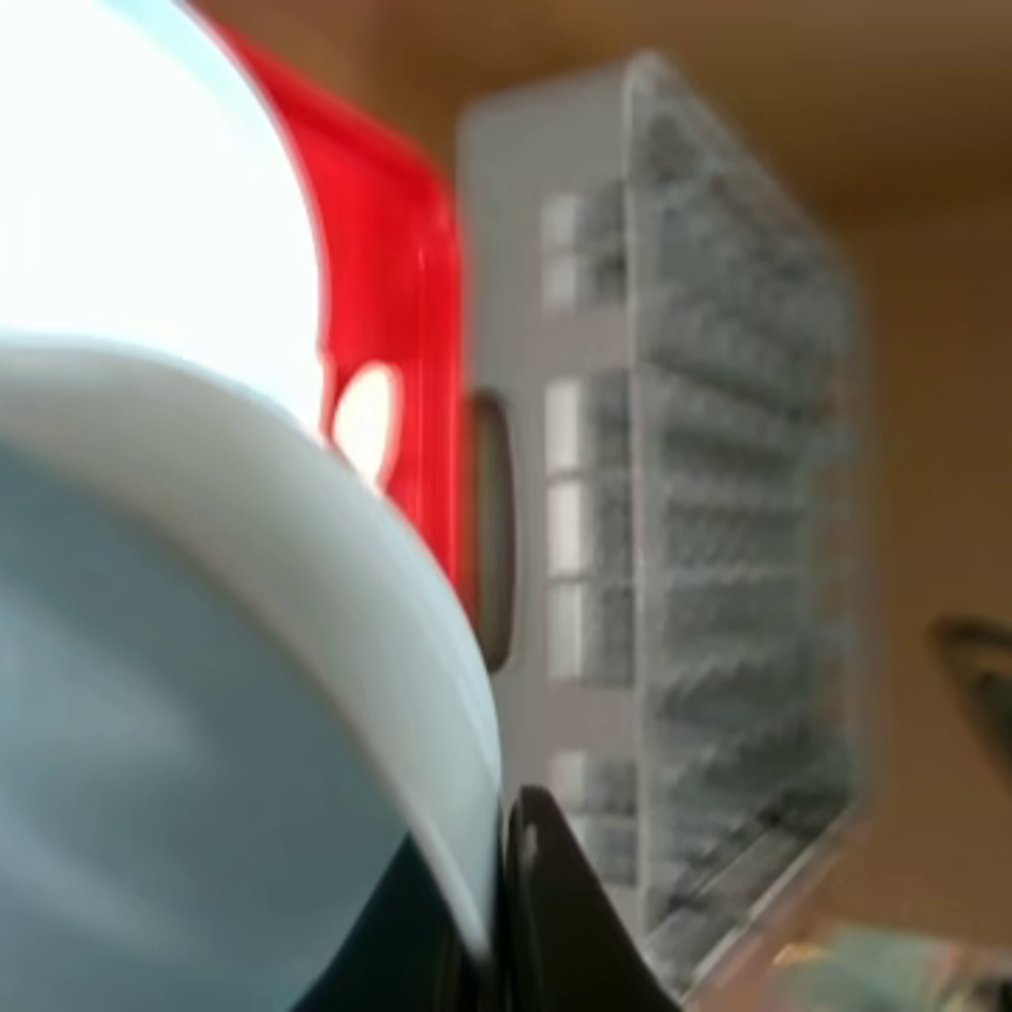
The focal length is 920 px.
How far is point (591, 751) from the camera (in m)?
0.450
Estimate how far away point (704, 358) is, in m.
0.607
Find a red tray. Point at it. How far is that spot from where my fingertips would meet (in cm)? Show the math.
Where the fingertips would meet: at (490, 832), depth ≈ 9.5 cm
Red tray: at (380, 200), depth ≈ 43.3 cm
Ahead = object depth − fingertip depth = 43.3 − 9.5 = 33.8 cm
Right of the fingertips ≈ -5.6 cm
Down from the fingertips ≈ -18.0 cm
Distance = √(ahead² + right² + down²) = √(33.8² + (-5.6)² + (-18.0)²) = 38.7 cm
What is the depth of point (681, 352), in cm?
58.1
